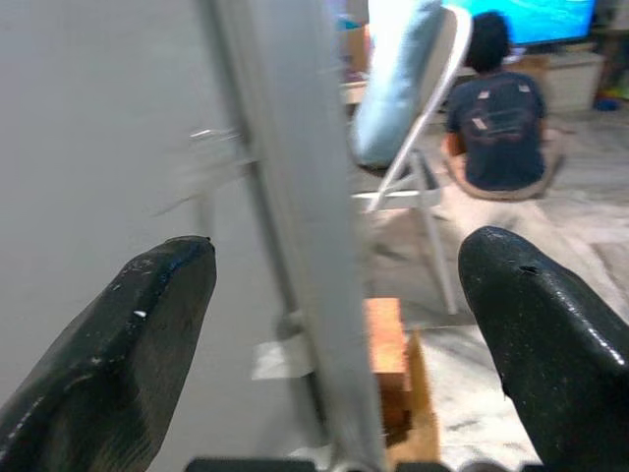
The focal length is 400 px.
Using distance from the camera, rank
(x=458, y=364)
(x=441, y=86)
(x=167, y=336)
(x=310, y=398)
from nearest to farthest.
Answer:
(x=167, y=336), (x=310, y=398), (x=441, y=86), (x=458, y=364)

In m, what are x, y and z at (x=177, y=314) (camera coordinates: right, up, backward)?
(-0.026, -0.015, -0.076)

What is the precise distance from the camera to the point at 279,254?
7.94 inches

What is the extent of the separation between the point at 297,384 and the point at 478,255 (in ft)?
0.675

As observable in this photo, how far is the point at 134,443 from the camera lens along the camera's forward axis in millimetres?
65

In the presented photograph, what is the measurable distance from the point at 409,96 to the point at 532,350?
89.9 centimetres

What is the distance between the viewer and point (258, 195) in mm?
183

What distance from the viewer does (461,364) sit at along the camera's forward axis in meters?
0.982

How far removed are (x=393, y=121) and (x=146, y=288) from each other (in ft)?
2.985

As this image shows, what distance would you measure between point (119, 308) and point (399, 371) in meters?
0.784

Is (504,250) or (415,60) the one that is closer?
(504,250)

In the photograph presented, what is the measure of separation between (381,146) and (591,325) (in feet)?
3.038

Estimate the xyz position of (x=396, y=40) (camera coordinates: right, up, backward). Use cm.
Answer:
(18.1, 44.1, -90.4)

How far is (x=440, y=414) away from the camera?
35.07 inches

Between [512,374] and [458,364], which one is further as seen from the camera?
[458,364]

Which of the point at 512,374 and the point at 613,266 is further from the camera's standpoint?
the point at 613,266

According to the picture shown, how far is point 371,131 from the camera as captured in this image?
3.161ft

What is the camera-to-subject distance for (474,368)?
3.182 feet

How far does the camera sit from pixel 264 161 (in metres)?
0.168

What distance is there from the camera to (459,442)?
2.755 feet

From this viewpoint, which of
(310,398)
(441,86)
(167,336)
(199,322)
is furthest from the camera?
(441,86)

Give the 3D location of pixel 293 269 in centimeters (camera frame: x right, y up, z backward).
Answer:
(-1.2, -1.7, -20.3)

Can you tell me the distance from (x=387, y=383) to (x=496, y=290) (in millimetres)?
770
